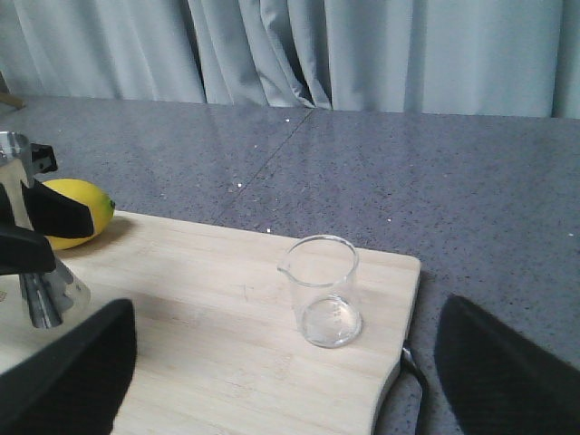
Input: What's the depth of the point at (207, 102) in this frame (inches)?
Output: ~30.3 in
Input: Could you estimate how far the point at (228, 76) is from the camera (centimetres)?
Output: ~70.9 cm
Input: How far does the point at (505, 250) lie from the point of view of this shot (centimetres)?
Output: ~37.7 cm
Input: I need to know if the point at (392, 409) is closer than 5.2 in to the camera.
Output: nope
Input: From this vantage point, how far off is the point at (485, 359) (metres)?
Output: ~0.093 m
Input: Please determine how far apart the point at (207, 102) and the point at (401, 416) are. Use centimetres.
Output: ~62.4 cm
